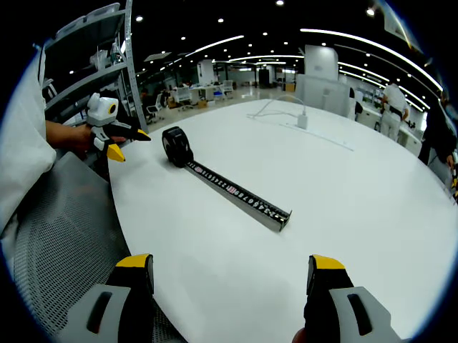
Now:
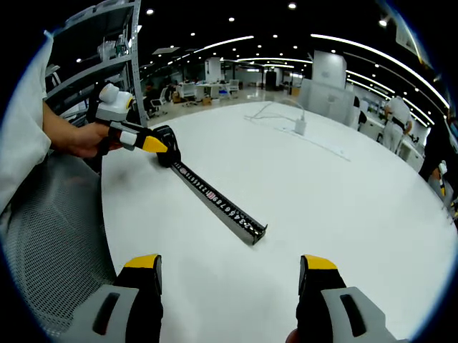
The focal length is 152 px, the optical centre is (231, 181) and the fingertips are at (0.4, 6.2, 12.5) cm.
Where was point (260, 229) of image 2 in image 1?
[285, 215]
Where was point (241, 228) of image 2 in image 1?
[267, 217]
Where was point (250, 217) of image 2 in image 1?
[273, 206]
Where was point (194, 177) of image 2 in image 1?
[211, 174]
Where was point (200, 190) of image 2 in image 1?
[219, 186]
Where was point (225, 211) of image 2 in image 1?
[248, 203]
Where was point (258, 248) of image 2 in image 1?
[284, 234]
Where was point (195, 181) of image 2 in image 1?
[213, 178]
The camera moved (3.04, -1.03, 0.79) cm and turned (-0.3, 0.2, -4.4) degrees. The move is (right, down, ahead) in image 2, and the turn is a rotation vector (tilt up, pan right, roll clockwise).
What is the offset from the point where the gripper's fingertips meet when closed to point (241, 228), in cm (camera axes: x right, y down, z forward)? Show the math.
In image 1: (267, 217)
Lens distortion: small
With the camera's turn undone = (267, 217) rotated by (0.3, -0.2, 4.4) degrees = (264, 219)
Parallax in x = 264 - 241 = 23 px
Pixels from centre = 264 - 231 = 33 px
Depth = (focal length × move right - pixels from centre × move ahead) / parallax = (152 × 3.04 - 33 × 0.79) / 23 = (462.08 - 26.07) / 23 = 436.01 / 23 = 19.0 cm
Right of the camera ≈ 1.4 cm
Down from the camera ≈ 6.1 cm
Offset = (right, down, depth) - fingertips = (1.4, 6.1, 19.0) - (0.4, 6.2, 12.5) = (1.0, -0.1, 6.5) cm
Is that point where the fingertips would close? no
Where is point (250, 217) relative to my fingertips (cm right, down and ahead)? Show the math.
In image 1: (273, 206)
Lens distortion: too large to triangulate
Estimated depth ≈ 19.7 cm
Right of the camera ≈ 2.5 cm
Down from the camera ≈ 4.9 cm
Offset = (right, down, depth) - fingertips = (2.5, 4.9, 19.7) - (0.4, 6.2, 12.5) = (2.1, -1.3, 7.2) cm
Is that point where the fingertips would close? no
